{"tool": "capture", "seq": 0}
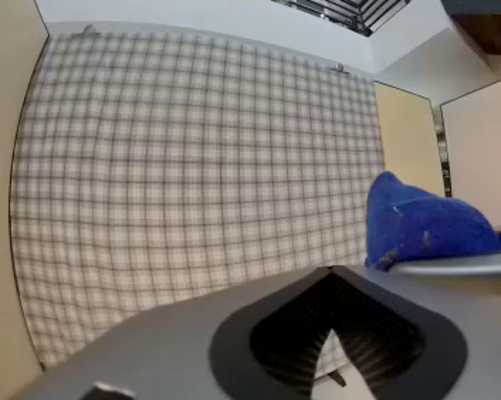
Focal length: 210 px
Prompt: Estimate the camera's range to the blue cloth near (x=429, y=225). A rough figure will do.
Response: 89 millimetres

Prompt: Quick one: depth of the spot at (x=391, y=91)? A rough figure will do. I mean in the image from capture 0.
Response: 1133 millimetres

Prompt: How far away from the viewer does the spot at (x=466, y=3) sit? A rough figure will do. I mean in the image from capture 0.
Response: 743 millimetres

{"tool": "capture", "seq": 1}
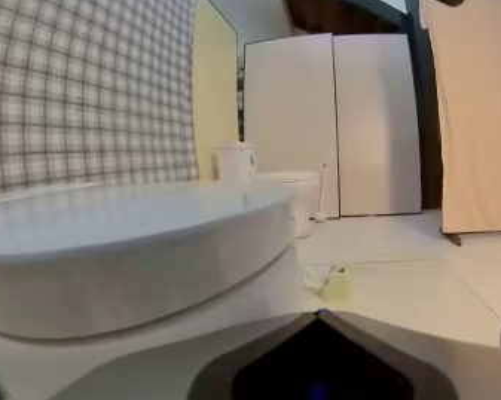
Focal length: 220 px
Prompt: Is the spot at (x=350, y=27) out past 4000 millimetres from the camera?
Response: no

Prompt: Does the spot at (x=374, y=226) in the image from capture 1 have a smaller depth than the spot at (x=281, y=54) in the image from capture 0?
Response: no

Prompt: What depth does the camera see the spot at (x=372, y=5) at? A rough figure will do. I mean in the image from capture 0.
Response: 1768 millimetres

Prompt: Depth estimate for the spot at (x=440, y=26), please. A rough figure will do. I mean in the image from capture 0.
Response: 989 millimetres

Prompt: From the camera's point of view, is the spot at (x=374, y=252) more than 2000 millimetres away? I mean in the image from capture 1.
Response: no

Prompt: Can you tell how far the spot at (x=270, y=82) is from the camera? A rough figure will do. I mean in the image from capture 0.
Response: 942 millimetres

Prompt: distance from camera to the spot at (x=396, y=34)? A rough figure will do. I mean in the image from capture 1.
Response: 1495 millimetres

